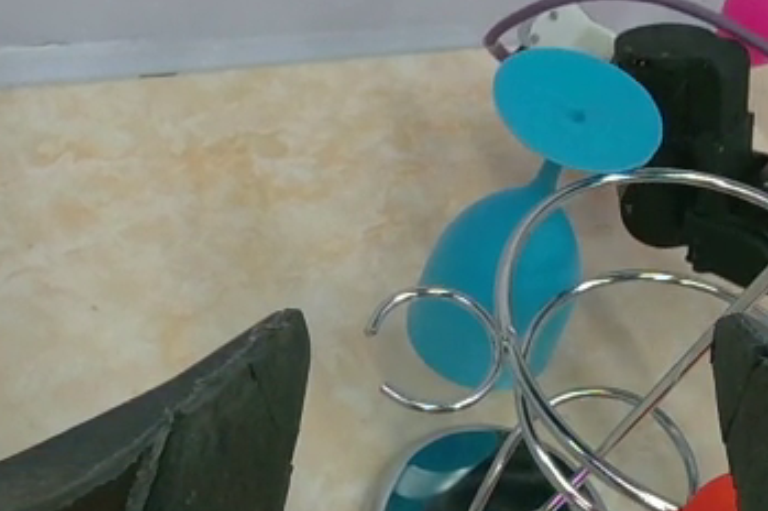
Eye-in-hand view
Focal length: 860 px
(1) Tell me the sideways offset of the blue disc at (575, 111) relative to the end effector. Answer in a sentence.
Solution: Centering the tool tip on the blue disc at (575, 111) calls for a sideways translation of 2.6cm right.
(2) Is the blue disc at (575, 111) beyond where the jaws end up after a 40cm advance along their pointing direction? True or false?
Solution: False.
